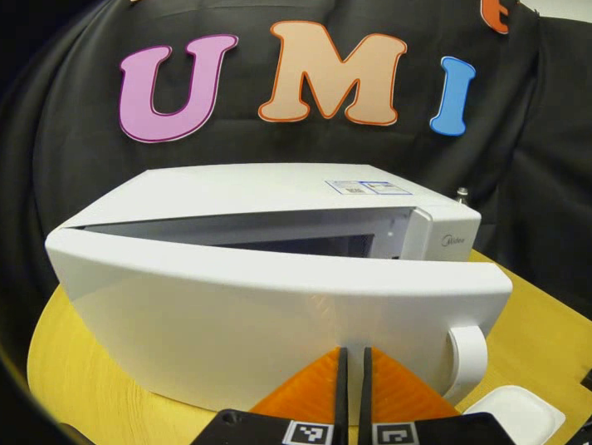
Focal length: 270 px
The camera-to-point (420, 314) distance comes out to 11.0cm.
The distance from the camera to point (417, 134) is 64.2cm.
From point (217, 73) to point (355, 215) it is 53.2cm.
